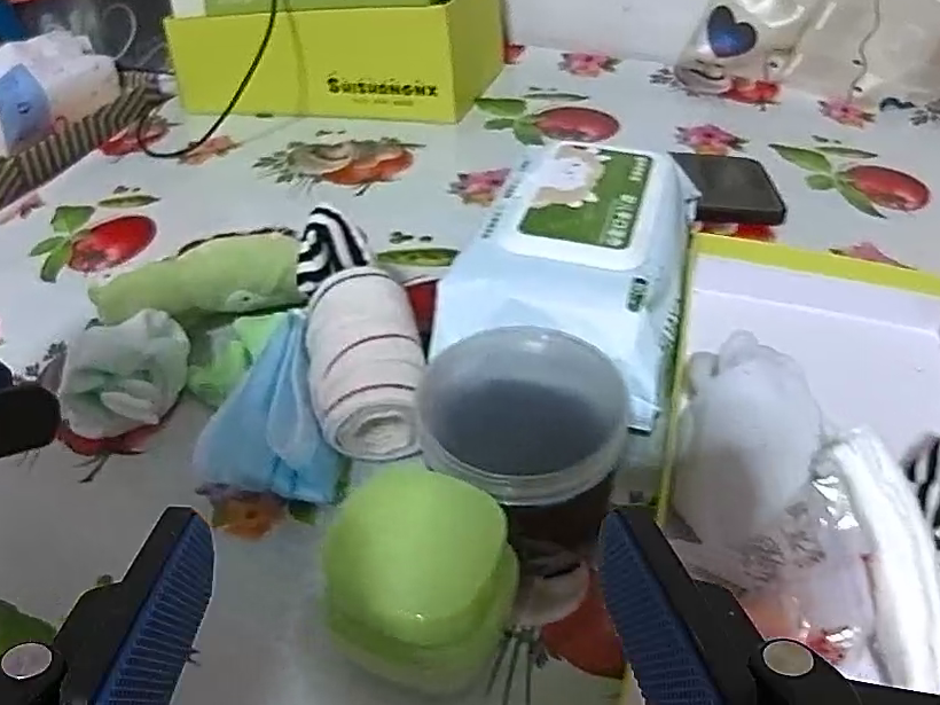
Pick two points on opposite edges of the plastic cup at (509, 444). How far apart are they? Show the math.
Physical size ≈ 6.3 cm
Edges: (420, 422), (616, 471)
Size in the image = √((616 − 420)² + (471 − 422)²) = 202 px
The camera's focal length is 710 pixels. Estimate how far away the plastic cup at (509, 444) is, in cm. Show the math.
Distance = focal length × physical size ÷ size in the image = 710 × 6.3 ÷ 202 = 22.1 cm
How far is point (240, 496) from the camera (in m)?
0.279
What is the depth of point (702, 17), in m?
0.538
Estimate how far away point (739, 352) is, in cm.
23.9
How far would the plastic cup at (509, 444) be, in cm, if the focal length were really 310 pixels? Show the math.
Distance = focal length × physical size ÷ size in the image = 310 × 6.3 ÷ 202 = 9.7 cm
